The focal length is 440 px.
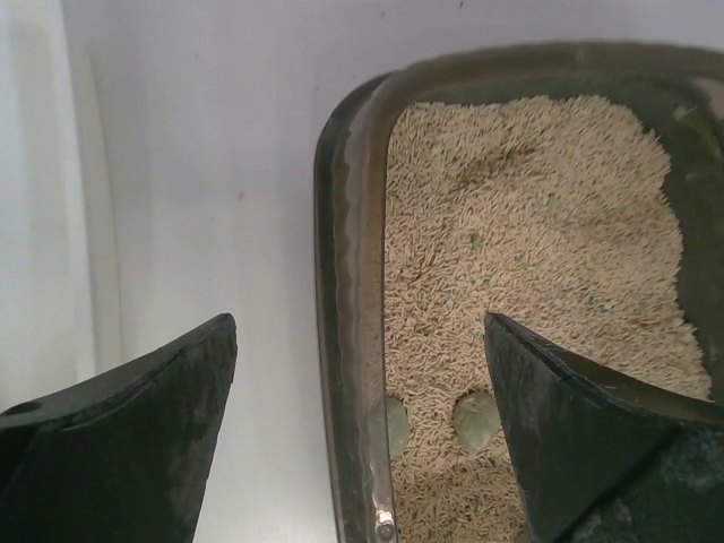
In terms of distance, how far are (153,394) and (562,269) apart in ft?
0.921

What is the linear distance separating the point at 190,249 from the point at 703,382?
35.0cm

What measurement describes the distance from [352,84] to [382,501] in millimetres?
264

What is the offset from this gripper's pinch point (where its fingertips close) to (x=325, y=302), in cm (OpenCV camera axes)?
(-1.9, -0.2, 8.8)

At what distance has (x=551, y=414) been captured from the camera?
9.6 centimetres

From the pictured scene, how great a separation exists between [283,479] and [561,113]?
30.2 centimetres

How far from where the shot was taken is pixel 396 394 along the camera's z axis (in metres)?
0.282

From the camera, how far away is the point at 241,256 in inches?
11.59

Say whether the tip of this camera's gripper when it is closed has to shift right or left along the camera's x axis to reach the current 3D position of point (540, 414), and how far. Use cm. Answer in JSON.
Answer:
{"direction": "right", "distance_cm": 4.3}

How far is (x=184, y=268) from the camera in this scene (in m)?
0.290

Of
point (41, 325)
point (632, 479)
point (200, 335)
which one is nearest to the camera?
point (632, 479)

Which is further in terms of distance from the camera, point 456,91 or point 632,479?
point 456,91

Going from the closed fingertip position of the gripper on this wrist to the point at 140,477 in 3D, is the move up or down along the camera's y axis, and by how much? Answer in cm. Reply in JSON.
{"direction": "down", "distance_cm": 2.2}

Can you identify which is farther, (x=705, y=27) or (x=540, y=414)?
(x=705, y=27)

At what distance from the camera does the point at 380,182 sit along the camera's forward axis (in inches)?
7.90

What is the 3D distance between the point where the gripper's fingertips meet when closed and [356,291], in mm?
62

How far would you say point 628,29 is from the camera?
333 mm

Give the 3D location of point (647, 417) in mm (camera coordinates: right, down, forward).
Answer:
(42, 22, 64)

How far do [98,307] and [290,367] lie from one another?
120 mm

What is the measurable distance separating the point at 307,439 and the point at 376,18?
0.979 feet

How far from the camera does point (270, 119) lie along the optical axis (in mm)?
304

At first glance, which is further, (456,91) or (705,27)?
(705,27)

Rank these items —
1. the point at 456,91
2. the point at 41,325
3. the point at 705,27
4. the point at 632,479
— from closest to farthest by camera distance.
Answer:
the point at 632,479 < the point at 456,91 < the point at 41,325 < the point at 705,27

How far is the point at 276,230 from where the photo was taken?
11.73 inches

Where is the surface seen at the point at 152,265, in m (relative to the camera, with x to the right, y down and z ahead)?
(-0.141, -0.005, 0.289)

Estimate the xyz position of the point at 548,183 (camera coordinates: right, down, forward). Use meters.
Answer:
(0.124, -0.060, 0.297)

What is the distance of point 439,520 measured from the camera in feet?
0.900
